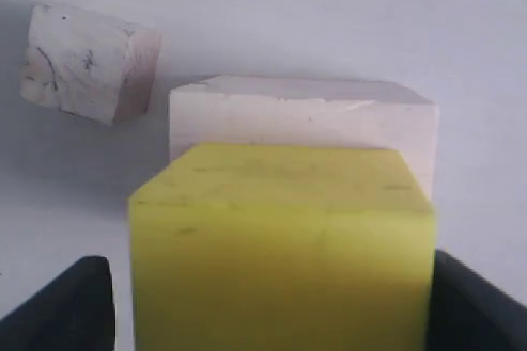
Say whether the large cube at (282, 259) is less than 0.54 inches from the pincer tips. nope
